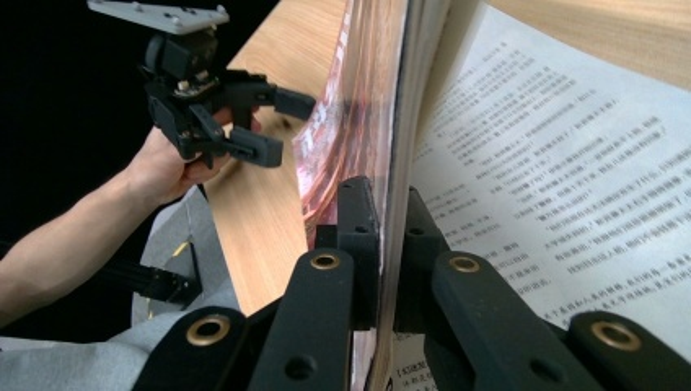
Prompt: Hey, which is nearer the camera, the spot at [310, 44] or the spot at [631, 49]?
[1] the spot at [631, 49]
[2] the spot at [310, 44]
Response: 1

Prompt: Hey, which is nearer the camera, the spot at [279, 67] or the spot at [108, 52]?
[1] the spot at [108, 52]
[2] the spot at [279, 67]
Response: 2

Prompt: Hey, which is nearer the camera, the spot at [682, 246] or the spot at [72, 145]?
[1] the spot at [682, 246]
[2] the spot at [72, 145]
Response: 1

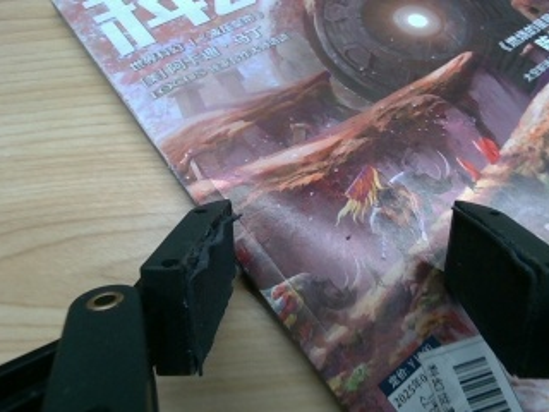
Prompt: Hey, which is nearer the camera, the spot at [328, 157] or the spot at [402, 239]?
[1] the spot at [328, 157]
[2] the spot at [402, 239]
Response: 2

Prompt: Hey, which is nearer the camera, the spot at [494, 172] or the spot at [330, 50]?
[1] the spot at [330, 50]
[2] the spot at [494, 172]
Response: 2

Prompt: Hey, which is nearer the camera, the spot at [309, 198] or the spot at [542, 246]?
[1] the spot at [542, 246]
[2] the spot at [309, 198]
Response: 1

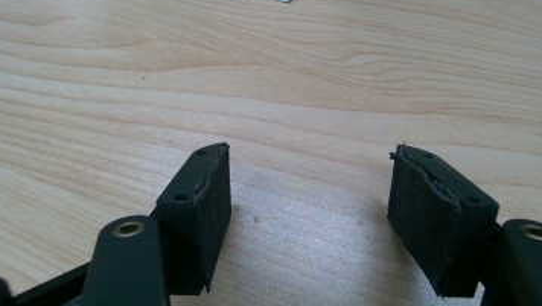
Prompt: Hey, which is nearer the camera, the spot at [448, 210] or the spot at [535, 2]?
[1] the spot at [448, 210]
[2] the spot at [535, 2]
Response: 1

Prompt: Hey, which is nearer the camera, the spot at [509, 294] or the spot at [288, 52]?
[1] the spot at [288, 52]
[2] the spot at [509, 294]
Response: 2

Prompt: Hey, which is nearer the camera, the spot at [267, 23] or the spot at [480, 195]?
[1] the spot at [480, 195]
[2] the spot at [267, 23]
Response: 1

